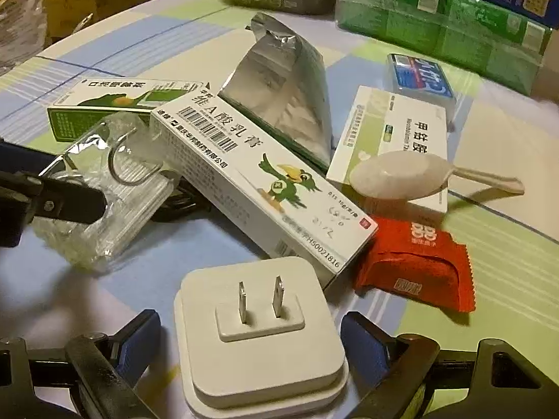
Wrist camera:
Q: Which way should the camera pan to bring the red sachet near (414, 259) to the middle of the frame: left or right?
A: right
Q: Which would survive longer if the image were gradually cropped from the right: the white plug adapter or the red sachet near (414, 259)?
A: the white plug adapter
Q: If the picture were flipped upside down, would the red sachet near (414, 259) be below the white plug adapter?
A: yes
